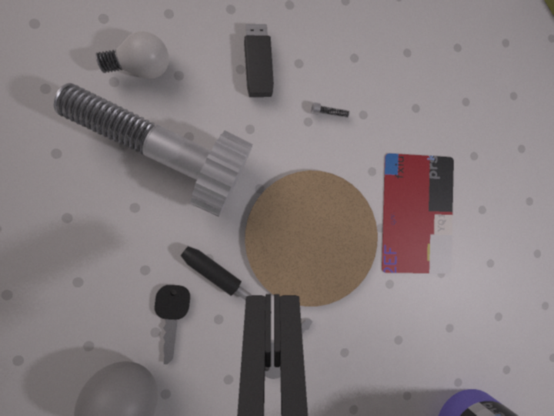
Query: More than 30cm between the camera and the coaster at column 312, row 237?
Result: No.
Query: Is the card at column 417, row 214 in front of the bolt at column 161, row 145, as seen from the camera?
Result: No.
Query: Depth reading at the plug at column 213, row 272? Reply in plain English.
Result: Estimated at 19.9cm.
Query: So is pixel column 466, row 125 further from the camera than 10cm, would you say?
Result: Yes.
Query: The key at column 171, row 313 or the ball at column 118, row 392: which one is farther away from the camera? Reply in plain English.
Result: The more distant is the key.
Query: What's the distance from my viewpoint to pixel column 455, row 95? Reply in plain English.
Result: 23.6cm.
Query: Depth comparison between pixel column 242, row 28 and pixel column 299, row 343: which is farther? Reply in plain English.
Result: Pixel column 242, row 28, it's more distant.
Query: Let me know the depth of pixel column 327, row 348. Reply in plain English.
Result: Somewhere near 22.1cm.
